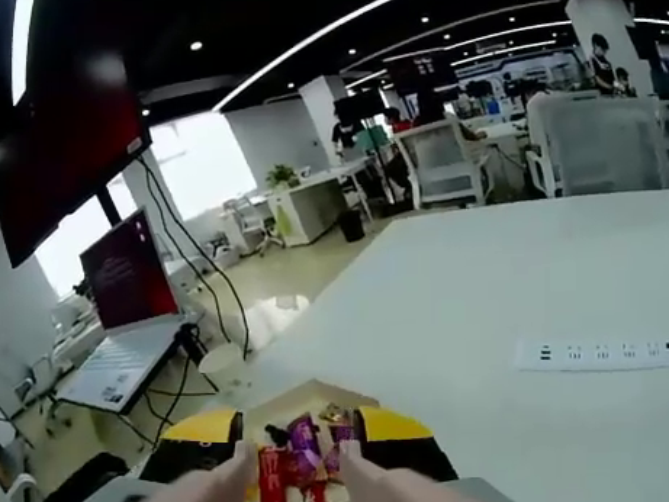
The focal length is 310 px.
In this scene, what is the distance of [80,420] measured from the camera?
1620 mm

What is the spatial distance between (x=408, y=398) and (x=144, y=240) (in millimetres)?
552

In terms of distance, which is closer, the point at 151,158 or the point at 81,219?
the point at 81,219

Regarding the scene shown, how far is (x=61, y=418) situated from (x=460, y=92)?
7.85 metres

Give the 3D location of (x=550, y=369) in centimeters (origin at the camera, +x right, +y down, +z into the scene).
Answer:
(27.0, 13.6, 28.6)

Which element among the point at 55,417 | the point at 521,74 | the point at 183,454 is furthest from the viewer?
the point at 521,74

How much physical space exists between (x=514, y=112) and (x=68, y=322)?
6.54 meters

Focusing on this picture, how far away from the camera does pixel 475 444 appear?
0.25m

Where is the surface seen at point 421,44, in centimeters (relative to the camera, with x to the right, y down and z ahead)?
(183.9, -408.0, 490.3)

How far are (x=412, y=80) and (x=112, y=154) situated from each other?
2.47 metres

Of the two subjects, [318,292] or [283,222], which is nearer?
[318,292]

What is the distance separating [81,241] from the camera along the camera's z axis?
309.2cm

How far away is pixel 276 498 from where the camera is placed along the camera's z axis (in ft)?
0.78

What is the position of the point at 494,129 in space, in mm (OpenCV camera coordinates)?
(1582, -1185, 2545)

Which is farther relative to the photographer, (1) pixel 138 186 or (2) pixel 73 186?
(1) pixel 138 186

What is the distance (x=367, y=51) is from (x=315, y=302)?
569.9 cm

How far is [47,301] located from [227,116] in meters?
4.32

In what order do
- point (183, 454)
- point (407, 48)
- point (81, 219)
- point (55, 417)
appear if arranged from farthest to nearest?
point (407, 48), point (81, 219), point (55, 417), point (183, 454)

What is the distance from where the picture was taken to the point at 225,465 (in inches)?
2.48

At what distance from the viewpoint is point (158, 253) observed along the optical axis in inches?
20.95

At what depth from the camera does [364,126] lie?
3784mm

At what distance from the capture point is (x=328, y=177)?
11.998ft

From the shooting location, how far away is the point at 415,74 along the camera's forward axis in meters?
2.21
